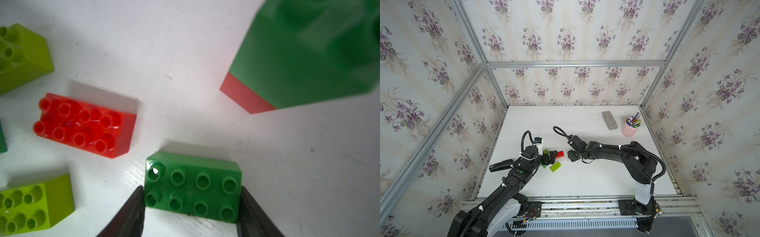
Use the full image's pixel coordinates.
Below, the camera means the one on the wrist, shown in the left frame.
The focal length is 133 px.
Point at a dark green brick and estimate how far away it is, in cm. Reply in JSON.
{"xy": [192, 190], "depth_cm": 8.4}
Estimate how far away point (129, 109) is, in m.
0.113
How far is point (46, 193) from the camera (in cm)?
9.8
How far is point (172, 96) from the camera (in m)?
0.111
